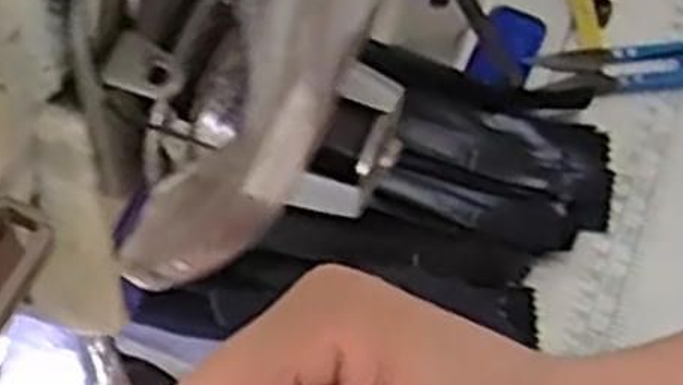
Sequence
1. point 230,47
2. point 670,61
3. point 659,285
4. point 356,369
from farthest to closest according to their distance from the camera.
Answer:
point 670,61 > point 659,285 > point 356,369 > point 230,47

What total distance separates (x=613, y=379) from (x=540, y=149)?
0.202 meters

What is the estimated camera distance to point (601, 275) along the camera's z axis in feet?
1.589

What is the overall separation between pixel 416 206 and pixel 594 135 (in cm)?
8.5

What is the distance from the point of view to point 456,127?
1.618ft

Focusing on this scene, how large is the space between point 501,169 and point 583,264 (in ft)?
0.171

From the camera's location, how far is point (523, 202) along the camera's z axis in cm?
49.1

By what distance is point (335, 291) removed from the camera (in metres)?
0.273

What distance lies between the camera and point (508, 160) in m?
0.494

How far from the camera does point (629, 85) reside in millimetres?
530

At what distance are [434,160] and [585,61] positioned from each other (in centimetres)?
10.2

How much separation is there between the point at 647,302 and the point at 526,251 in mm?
53

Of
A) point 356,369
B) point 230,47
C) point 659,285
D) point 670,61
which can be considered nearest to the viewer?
point 230,47

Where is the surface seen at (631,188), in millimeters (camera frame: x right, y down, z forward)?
(124, -2, 503)

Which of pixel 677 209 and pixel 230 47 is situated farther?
pixel 677 209

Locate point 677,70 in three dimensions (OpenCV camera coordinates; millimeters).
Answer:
(151, -55, 529)

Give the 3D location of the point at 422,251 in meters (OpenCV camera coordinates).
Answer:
(0.032, 0.024, 0.474)

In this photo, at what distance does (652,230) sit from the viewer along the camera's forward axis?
19.41 inches

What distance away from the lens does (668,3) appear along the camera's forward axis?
55.8 centimetres

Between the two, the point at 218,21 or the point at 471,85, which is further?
the point at 471,85

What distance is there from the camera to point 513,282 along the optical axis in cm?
47.8

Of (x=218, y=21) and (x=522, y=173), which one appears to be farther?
(x=522, y=173)

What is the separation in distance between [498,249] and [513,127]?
0.054 metres
